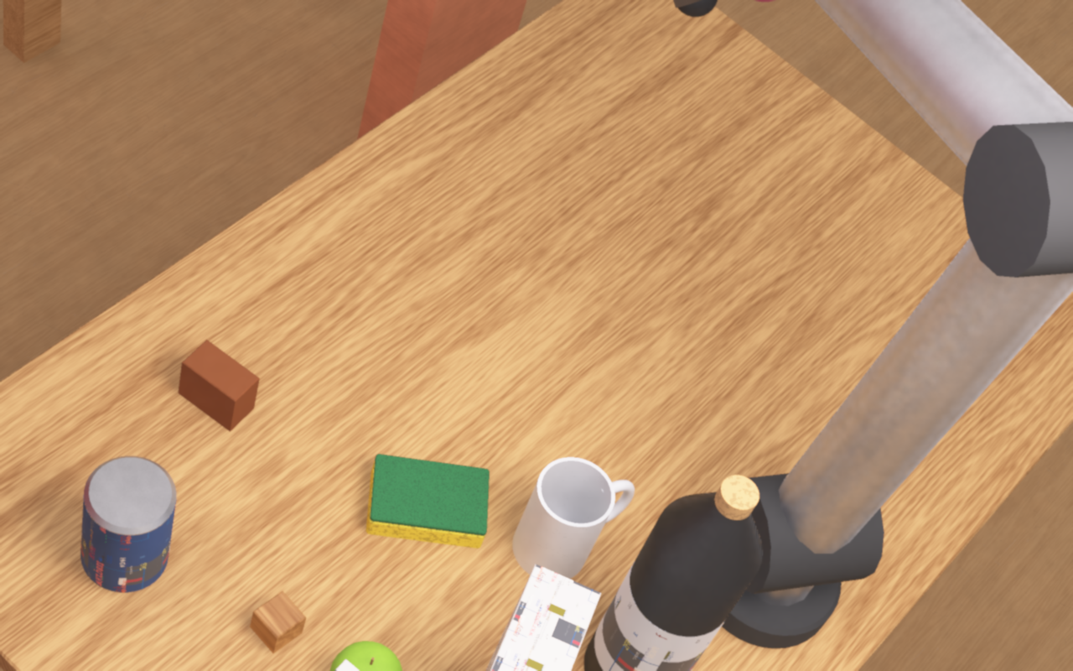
[INFO] the block at pixel (218, 385)-point (919, 607) closer to camera: the block at pixel (218, 385)
[INFO] the sponge at pixel (428, 501) z distance from camera: 1.66 m
[INFO] the sponge at pixel (428, 501) / the mug at pixel (572, 502) distance: 0.13 m
[INFO] nearer of the mug at pixel (572, 502) and the bottle at pixel (681, 583): the bottle
[INFO] point (677, 663) vs point (1062, 219) nearer camera: point (1062, 219)
[INFO] point (677, 663) ↔ the block at pixel (218, 385) distance: 0.47 m
[INFO] camera-to-point (517, 656) distance: 1.40 m
